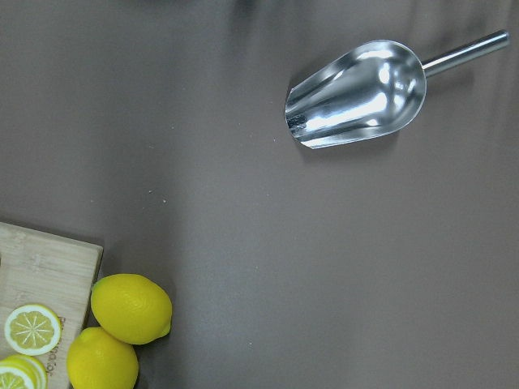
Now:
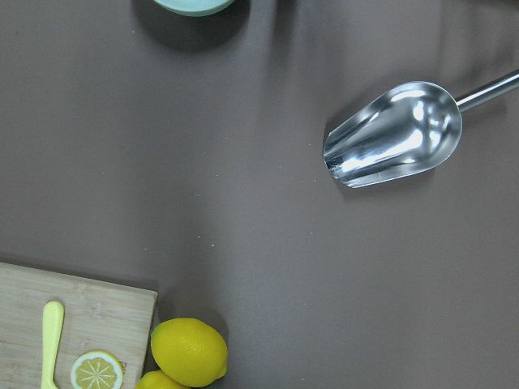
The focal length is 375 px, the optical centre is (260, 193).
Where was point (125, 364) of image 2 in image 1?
[64, 319]
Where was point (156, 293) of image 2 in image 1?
[100, 247]
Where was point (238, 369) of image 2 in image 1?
[185, 331]
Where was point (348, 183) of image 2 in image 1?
[308, 143]
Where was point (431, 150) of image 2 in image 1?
[394, 114]
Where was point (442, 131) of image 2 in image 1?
[406, 96]
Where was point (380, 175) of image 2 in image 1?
[341, 137]
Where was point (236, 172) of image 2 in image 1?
[193, 125]
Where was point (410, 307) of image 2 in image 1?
[364, 276]
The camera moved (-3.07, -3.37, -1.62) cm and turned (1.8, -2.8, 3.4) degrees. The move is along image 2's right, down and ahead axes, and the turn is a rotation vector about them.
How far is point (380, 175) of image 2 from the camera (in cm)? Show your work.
Same point in image 1: (341, 137)
Lens distortion: small
With the camera's turn undone = (341, 137) rotated by (-1.8, 2.8, -3.4) degrees = (357, 143)
Disparity in y = 143 - 175 = -32 px
Pixels from centre = 143 - 193 = -50 px
Depth = (focal length * move down - pixels from centre * move ahead) / disparity = (375 * (-3.37) - (-50) * (-1.62)) / (-32) = (-1263.75 - 81) / (-32) = -1344.75 / (-32) = 42.0 cm
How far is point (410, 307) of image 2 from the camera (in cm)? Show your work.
Same point in image 1: (364, 276)
Lens distortion: small
With the camera's turn undone = (364, 276) rotated by (-1.8, 2.8, -3.4) degrees = (390, 283)
Disparity in y = 283 - 307 = -24 px
Pixels from centre = 283 - 193 = 90 px
Depth = (focal length * move down - pixels from centre * move ahead) / disparity = (375 * (-3.37) - 90 * (-1.62)) / (-24) = (-1263.75 - (-145.8)) / (-24) = -1117.95 / (-24) = 46.6 cm
